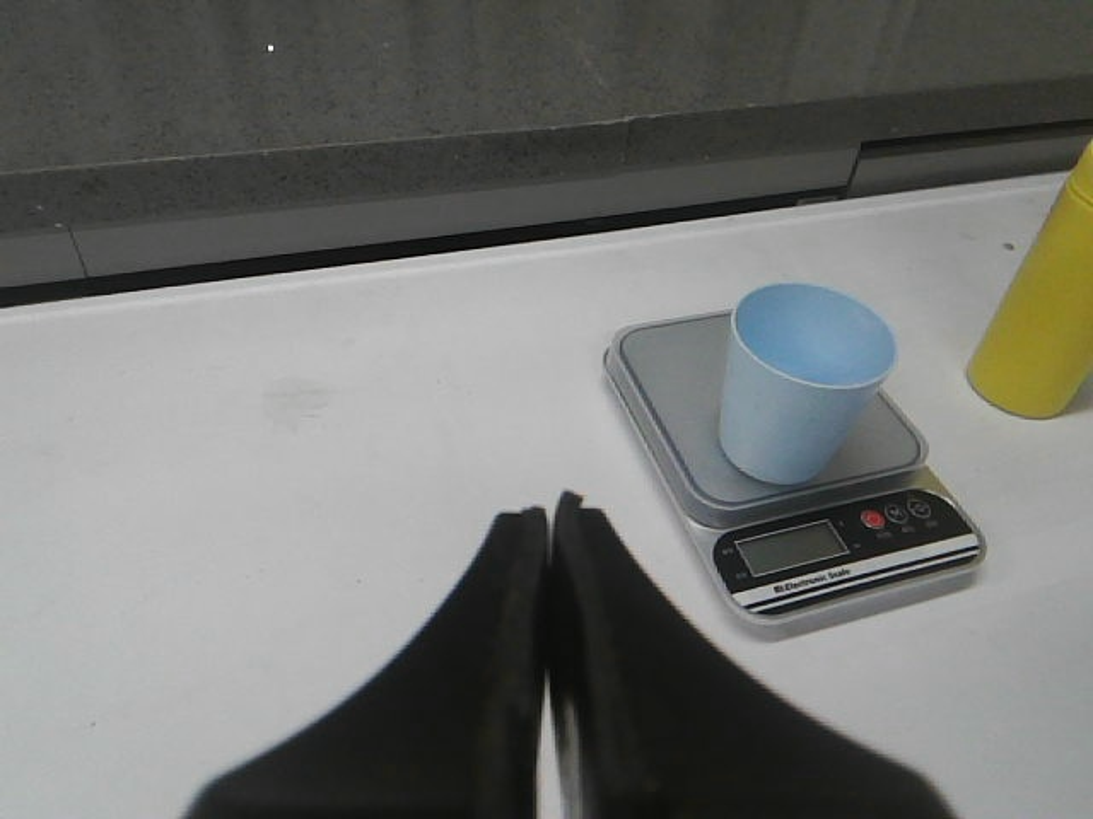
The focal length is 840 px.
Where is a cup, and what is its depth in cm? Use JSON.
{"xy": [810, 359], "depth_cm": 43.6}
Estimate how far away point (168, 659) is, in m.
0.385
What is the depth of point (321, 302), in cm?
57.9
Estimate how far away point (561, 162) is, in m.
0.601
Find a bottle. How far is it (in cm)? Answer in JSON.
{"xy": [1030, 365], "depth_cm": 51.1}
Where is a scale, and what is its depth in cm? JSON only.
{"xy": [875, 529], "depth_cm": 43.6}
